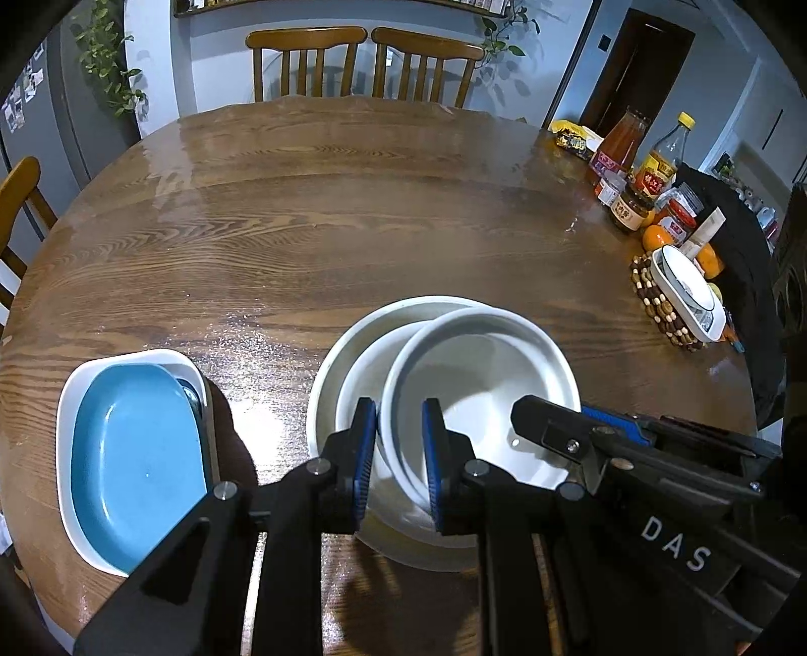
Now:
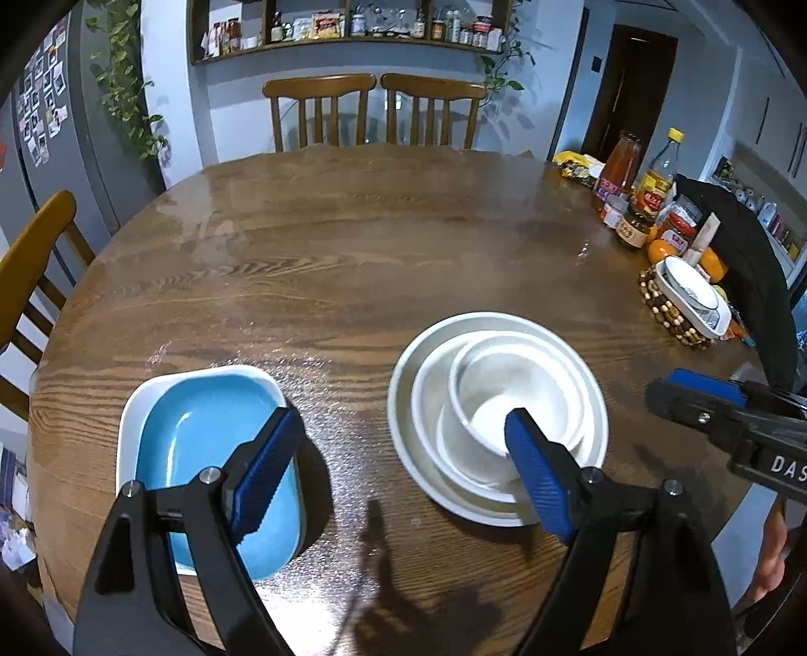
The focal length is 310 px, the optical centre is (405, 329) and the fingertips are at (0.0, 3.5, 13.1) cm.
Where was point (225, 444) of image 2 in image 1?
[145, 439]
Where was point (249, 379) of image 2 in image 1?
[162, 370]
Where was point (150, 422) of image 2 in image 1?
[82, 411]
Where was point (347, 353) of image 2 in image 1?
[288, 334]
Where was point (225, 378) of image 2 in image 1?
[144, 366]
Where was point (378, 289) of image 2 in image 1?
[335, 257]
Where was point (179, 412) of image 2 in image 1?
[107, 401]
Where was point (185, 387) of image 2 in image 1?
[111, 374]
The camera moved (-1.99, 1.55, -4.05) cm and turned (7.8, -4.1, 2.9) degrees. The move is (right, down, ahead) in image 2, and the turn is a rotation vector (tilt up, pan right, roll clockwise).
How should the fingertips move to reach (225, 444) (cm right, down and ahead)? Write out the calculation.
In image 1: (145, 439)
Lens distortion: too large to triangulate
Depth: about 18.4 cm
Right of the camera: about -13.0 cm
Down from the camera: about 8.3 cm
Offset = (right, down, depth) - fingertips = (-13.0, 8.3, 18.4) - (0.0, 3.5, 13.1) = (-13.0, 4.8, 5.3) cm
Between the fingers? no
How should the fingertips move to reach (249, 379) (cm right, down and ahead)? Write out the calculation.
In image 1: (162, 370)
Lens distortion: too large to triangulate
Depth: about 17.4 cm
Right of the camera: about -9.7 cm
Down from the camera: about 3.1 cm
Offset = (right, down, depth) - fingertips = (-9.7, 3.1, 17.4) - (0.0, 3.5, 13.1) = (-9.7, -0.4, 4.3) cm
Between the fingers? no
